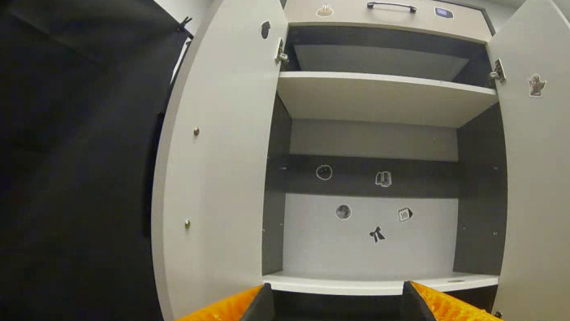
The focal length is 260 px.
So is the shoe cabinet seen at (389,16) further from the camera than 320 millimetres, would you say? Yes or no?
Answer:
Yes
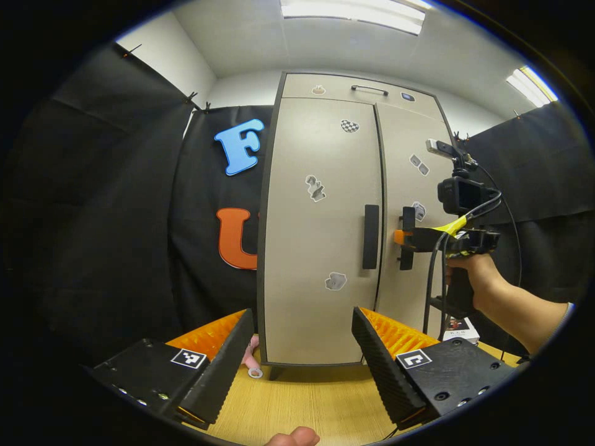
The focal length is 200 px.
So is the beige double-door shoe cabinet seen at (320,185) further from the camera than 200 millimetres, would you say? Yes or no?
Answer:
Yes
